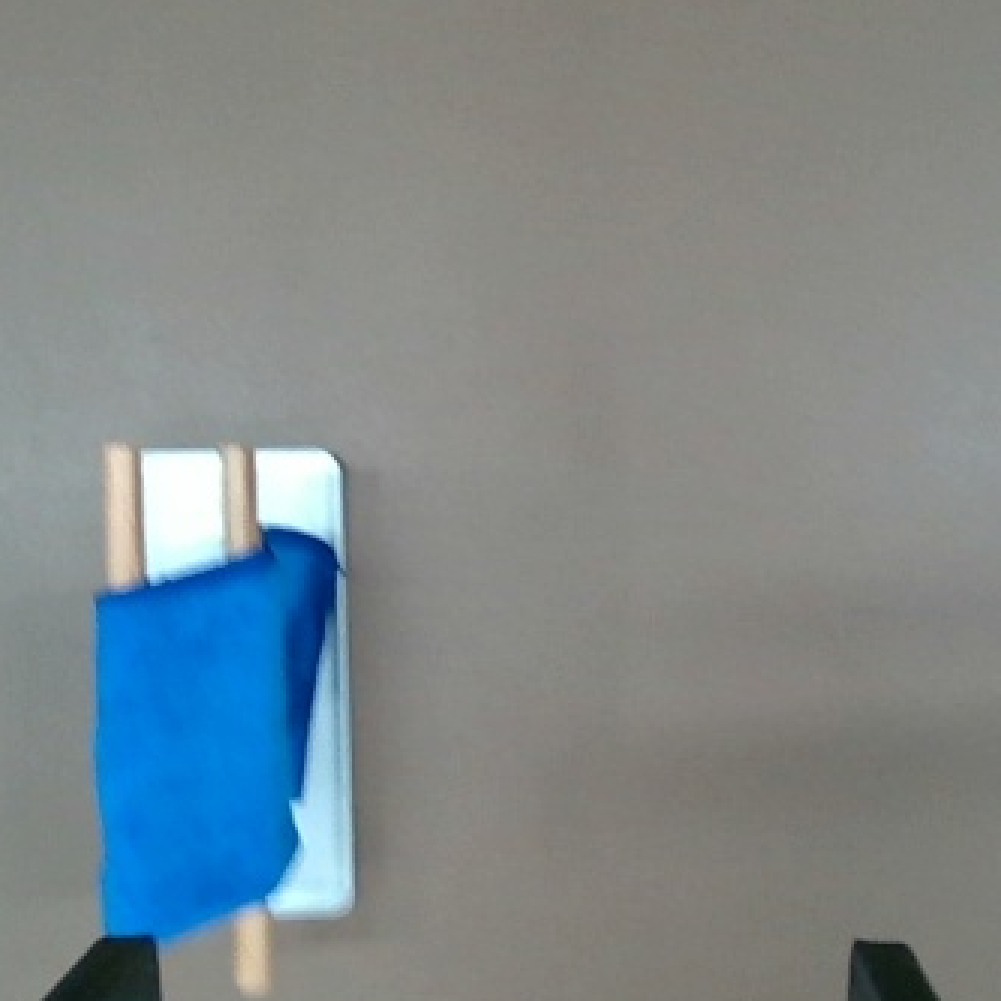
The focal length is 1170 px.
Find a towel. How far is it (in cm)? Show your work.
Position in the image: (202, 656)
Edges: (216, 569), (216, 921)
Span in the image = 921 - 569 = 352 px
Real span ≈ 15.0 cm
Distance = focal length · real span / span in the image = 1170 · 15.0 / 352 = 49.9 cm
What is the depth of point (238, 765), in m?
0.497
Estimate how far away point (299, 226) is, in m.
0.600
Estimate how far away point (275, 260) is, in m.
0.600
